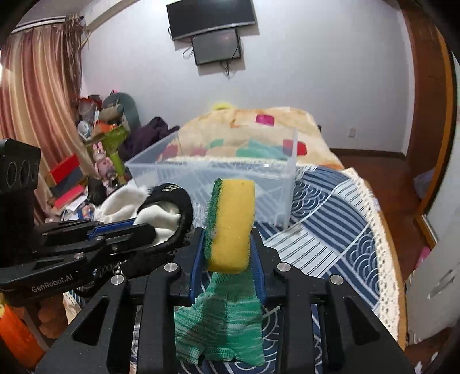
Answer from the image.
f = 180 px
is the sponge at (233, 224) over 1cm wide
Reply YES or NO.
YES

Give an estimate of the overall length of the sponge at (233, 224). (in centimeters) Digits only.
6

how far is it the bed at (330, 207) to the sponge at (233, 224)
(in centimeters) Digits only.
17

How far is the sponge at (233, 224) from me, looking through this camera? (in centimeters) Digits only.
10

